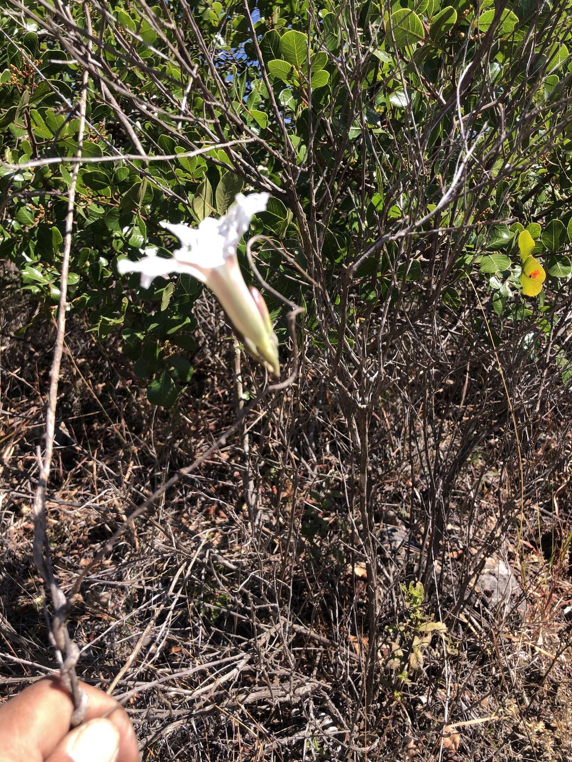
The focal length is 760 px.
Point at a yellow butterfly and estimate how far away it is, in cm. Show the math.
Pixel: (530, 266)
Edges: (524, 230), (534, 295)
Apparent span = √((534 − 524)² + (295 − 230)²) = 66 px
Actual span ≈ 6.5 cm
Depth = focal length × actual span ÷ apparent span = 760 × 6.5 ÷ 66 = 74.8 cm
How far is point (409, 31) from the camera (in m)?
0.725
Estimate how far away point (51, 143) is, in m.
0.781
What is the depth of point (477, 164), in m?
0.682
